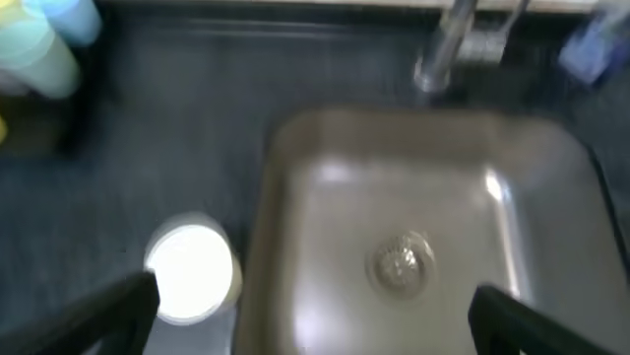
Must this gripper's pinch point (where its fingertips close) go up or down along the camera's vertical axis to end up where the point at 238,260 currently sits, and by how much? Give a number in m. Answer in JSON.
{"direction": "down", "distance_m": 0.052}

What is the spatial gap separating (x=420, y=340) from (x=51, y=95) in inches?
20.65

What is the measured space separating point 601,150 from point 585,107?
64mm

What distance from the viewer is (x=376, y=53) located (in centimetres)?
45.8

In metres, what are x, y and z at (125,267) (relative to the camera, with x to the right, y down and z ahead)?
(-0.208, 0.096, 0.354)

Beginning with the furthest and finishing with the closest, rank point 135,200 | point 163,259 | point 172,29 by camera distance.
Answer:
point 172,29 → point 135,200 → point 163,259

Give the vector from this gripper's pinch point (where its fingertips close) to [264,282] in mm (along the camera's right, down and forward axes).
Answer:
(-54, 76, 252)

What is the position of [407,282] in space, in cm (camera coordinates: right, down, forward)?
(10.3, 11.2, 35.4)

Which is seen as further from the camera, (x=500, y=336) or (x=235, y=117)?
(x=235, y=117)

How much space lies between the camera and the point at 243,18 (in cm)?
47.7

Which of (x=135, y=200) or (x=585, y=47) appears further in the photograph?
(x=585, y=47)

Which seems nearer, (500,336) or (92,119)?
(500,336)

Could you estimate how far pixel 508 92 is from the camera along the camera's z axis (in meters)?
0.44

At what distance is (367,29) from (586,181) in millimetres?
354

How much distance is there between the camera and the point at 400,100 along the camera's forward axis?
1.416 feet

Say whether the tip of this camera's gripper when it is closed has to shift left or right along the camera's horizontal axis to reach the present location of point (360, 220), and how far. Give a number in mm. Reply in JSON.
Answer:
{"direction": "right", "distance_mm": 56}

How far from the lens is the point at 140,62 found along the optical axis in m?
0.45

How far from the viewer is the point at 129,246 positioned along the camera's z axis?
0.36 metres

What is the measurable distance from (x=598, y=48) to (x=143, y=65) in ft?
2.05

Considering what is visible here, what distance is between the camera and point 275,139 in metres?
0.41

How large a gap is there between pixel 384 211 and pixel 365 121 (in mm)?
124

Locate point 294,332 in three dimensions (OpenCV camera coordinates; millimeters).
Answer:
(-19, 158, 335)

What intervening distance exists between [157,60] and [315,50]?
0.22 metres

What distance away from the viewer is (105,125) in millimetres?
417

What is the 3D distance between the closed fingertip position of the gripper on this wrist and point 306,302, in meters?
0.27

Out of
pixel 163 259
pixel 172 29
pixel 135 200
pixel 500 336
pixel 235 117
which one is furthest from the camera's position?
pixel 172 29

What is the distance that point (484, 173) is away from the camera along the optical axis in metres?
0.41
